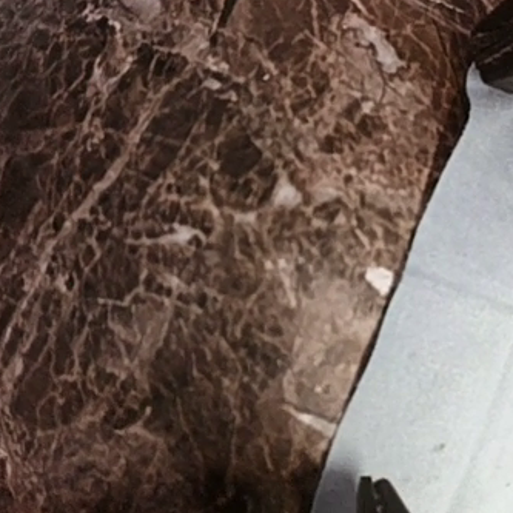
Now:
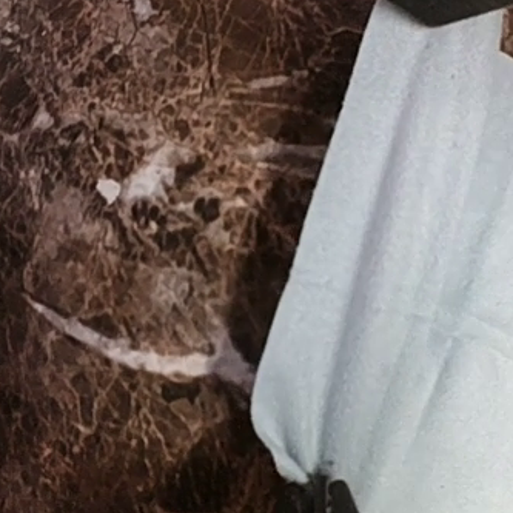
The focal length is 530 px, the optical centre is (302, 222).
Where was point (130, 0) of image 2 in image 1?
[370, 45]
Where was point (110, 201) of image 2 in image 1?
[382, 292]
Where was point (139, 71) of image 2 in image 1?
[397, 137]
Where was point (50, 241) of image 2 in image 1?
[315, 343]
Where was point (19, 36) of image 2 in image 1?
[230, 78]
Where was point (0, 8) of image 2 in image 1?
[193, 36]
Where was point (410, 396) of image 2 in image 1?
out of view
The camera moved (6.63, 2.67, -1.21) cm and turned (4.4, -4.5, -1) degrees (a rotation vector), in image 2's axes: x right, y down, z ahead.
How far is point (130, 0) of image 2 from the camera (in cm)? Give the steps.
Match in image 1: (370, 45)
Lens distortion: too large to triangulate
Estimated depth ≈ 11.9 cm
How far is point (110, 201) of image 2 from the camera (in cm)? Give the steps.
Match in image 1: (382, 292)
Lens distortion: too large to triangulate
Estimated depth ≈ 11.2 cm
